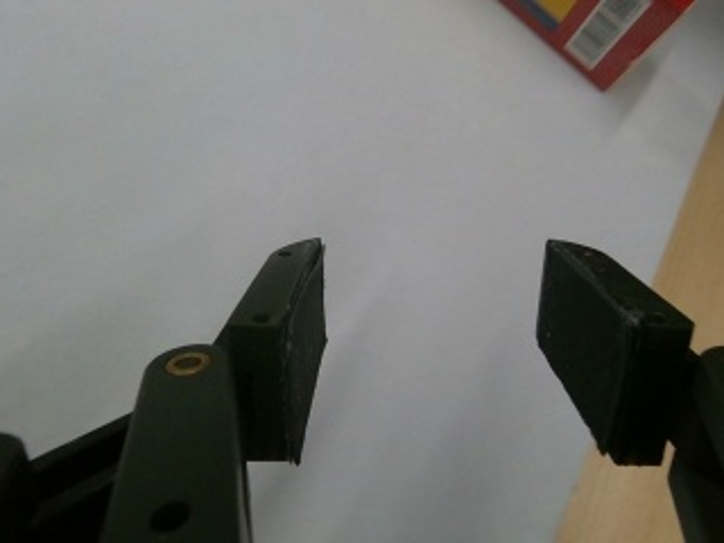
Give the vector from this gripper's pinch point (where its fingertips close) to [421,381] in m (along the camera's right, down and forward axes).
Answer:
(0.006, 0.036, 0.060)

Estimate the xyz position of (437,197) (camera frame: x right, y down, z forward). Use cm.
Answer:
(3.1, -3.0, 19.7)

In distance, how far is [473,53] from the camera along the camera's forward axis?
0.229 m

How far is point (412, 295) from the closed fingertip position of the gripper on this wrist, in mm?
70

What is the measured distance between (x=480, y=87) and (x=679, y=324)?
0.582 feet

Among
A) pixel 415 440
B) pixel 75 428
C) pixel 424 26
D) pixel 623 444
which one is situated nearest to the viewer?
pixel 623 444

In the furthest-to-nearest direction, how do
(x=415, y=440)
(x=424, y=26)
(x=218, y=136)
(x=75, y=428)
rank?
1. (x=424, y=26)
2. (x=218, y=136)
3. (x=415, y=440)
4. (x=75, y=428)

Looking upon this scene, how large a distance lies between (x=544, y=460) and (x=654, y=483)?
0.206 feet

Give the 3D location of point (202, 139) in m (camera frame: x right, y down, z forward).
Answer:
(-0.058, -0.048, 0.182)

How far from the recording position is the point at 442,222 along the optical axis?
0.194 metres

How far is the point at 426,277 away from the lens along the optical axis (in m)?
0.184

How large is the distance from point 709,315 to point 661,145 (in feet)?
0.288

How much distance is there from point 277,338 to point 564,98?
0.216m

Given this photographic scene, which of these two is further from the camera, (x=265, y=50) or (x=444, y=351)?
(x=265, y=50)

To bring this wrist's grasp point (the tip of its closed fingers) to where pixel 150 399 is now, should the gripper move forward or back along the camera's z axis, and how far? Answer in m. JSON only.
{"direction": "back", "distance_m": 0.047}

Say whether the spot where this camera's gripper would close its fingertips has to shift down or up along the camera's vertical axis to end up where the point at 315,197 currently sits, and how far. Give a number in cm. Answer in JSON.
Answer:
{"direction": "up", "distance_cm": 2.9}

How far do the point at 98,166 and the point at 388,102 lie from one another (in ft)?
0.370

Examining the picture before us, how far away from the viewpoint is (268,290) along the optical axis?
86 mm

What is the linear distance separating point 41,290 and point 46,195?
0.106 ft

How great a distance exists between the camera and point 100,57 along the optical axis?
0.183 metres

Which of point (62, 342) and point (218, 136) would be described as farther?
point (218, 136)

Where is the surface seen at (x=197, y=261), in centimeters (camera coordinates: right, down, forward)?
(-5.4, -0.3, 16.7)

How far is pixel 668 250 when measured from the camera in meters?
0.239

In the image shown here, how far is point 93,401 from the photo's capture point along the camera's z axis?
0.146m

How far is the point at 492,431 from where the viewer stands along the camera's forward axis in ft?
0.559

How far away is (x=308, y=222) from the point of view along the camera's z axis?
0.180 metres

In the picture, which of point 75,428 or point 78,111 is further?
point 78,111
